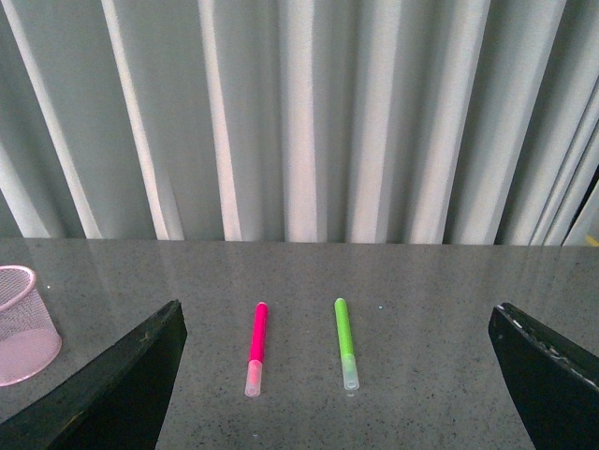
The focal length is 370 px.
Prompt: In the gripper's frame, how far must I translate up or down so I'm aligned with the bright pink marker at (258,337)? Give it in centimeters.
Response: Move 26.6 cm down.

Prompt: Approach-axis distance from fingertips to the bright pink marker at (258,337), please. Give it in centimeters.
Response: Something like 24.6 cm.

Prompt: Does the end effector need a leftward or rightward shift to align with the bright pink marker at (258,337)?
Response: I'm going with left.

